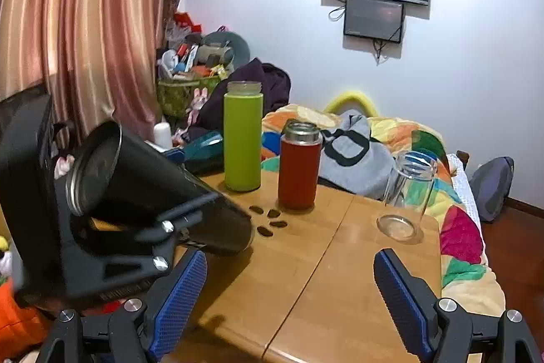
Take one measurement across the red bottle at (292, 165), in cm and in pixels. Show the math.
Real span: about 5.7 cm
Opposite edges: (279, 164), (318, 169)
Span in pixels = sqrt((318 - 279)^2 + (169 - 164)^2) = 39 px
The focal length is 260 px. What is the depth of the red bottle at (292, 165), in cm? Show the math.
Depth = focal length * real span / span in pixels = 260 * 5.7 / 39 = 38.0 cm
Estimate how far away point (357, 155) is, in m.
0.66
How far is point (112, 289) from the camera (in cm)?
10.4
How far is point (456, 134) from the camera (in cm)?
152.6
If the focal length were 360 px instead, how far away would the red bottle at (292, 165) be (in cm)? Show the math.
Depth = focal length * real span / span in pixels = 360 * 5.7 / 39 = 52.6 cm
